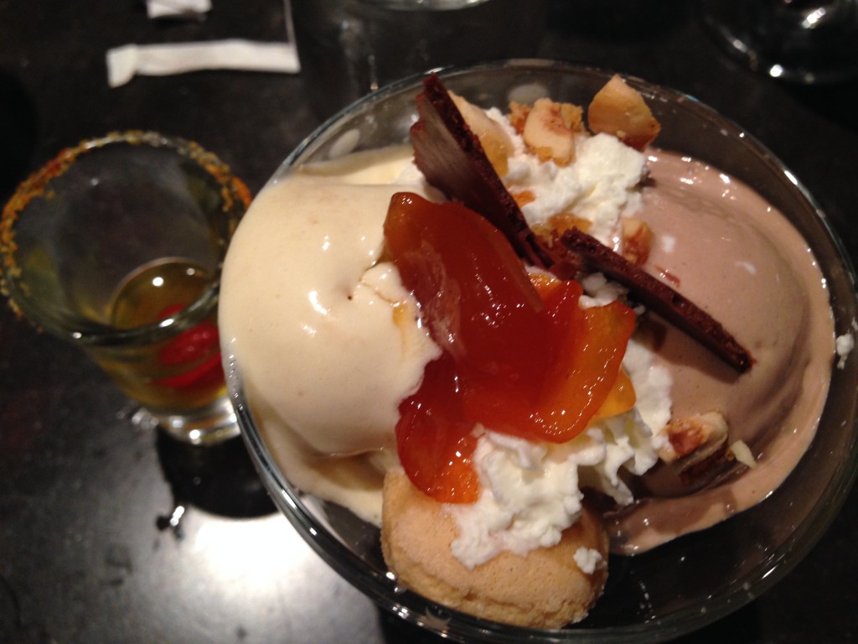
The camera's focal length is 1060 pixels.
| farther object (the orange jelly topping | the red garnish in shot glass at x=191, y=354) | The red garnish in shot glass |
| the red garnish in shot glass at x=191, y=354 breadth | 0.8 inches |
| object width the orange jelly topping | 1.8 inches |
| 3D distance between the red garnish in shot glass at x=191, y=354 and the orange jelly topping at x=495, y=347 | 3.4 inches |
